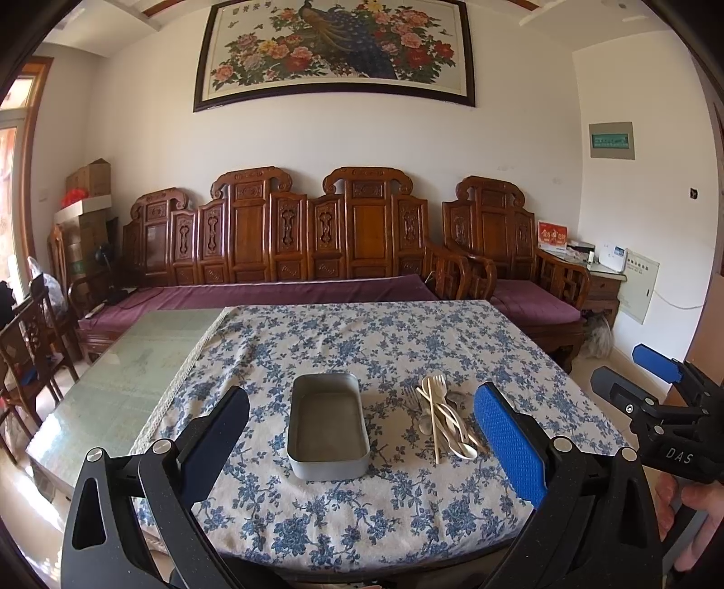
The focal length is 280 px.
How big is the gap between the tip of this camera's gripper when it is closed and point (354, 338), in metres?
0.637

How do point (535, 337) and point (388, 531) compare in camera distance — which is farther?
point (535, 337)

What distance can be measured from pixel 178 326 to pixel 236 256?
2.730 ft

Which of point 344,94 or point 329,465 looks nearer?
point 329,465

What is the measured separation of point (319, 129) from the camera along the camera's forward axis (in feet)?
4.576

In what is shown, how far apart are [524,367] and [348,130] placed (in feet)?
4.999

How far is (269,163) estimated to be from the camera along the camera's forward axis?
1449 millimetres

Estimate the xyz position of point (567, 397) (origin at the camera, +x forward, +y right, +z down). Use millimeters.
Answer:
(500, 486, 209)

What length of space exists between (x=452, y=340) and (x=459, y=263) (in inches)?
18.18

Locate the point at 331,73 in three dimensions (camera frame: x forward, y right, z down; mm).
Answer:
(1226, -185, -1415)

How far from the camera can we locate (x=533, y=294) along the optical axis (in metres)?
1.358

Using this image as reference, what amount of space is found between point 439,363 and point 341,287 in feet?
2.900

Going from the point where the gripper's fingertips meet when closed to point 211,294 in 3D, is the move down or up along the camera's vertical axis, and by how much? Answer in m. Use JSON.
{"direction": "up", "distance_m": 0.109}

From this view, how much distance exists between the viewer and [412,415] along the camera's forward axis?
0.503 meters

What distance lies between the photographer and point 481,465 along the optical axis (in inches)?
14.95

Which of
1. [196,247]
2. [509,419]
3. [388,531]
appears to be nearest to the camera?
[509,419]

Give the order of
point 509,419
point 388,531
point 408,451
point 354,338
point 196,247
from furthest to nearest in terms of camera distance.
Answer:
point 196,247
point 354,338
point 408,451
point 388,531
point 509,419

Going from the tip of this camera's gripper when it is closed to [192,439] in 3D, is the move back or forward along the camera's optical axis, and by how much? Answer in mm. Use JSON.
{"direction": "back", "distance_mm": 58}

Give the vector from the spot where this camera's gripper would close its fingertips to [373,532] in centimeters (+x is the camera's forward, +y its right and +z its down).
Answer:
(15.6, 1.6, 26.8)

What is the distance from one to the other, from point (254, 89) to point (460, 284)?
1.645m

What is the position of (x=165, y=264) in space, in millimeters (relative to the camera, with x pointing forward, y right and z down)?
(1500, -1303, -289)

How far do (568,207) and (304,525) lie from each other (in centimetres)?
241.5

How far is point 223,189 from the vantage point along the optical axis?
1445 millimetres

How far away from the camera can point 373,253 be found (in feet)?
5.211

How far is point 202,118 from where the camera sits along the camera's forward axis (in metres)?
1.263

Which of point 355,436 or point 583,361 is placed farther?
point 583,361

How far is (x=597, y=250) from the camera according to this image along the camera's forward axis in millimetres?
1521
